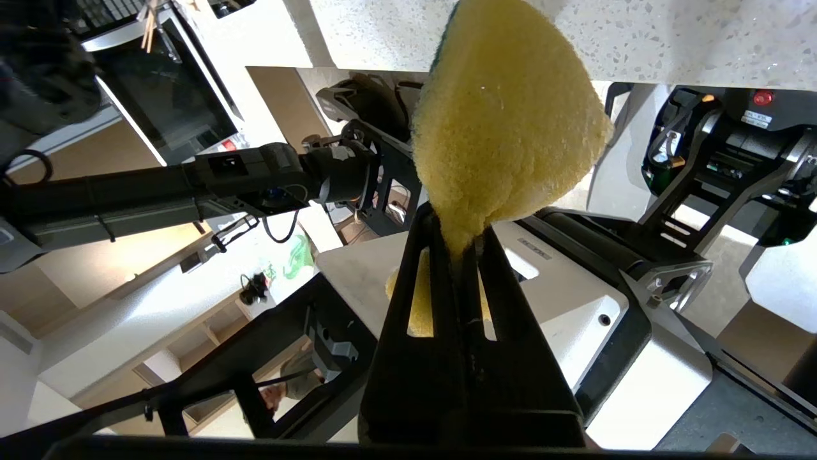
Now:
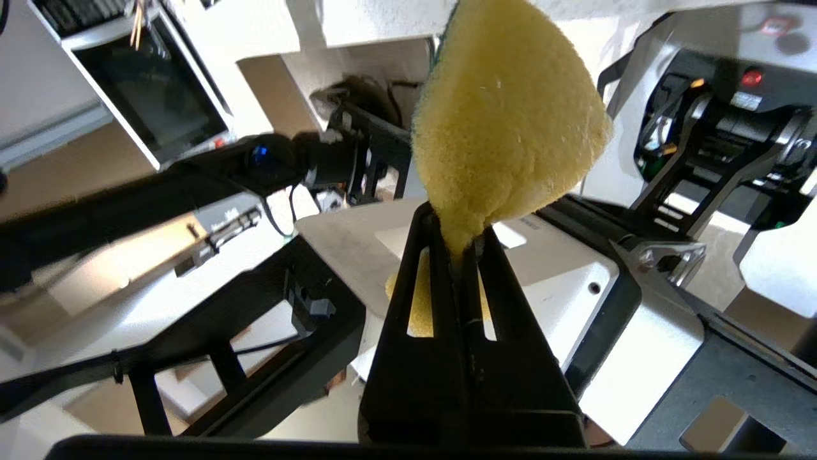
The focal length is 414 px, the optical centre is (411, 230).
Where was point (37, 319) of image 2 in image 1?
[45, 311]
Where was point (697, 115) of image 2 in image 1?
[707, 130]
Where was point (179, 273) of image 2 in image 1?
[184, 269]
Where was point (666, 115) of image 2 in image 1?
[676, 129]
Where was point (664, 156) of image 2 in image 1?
[673, 168]
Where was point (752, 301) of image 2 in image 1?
[757, 315]
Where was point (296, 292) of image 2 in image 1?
[317, 330]
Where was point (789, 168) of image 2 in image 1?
[799, 184]
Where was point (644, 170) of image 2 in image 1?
[652, 182]
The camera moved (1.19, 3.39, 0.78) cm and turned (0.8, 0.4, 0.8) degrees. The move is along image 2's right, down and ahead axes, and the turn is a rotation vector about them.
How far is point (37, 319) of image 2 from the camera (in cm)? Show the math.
Same point in image 1: (45, 311)
Lens distortion: small
Without the rotation = (45, 311) rotated by (-0.8, -0.4, -0.8) degrees = (40, 323)
Shift in y = 323 - 319 = 4 px, too small to triangulate
Depth by eye: about 286.1 cm
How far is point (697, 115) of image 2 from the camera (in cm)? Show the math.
Same point in image 1: (707, 130)
Lens distortion: small
Without the rotation = (707, 130) rotated by (-0.8, -0.4, -0.8) degrees = (700, 133)
Shift in y = 133 - 115 = 18 px
Pixels from centre = 133 - 230 = -97 px
Depth = (focal length * move down - pixels from centre * move ahead) / shift = (414 * 3.39 - (-97) * 0.78) / 18 = (1403.46 - (-75.66)) / 18 = 1479.12 / 18 = 82.2 cm
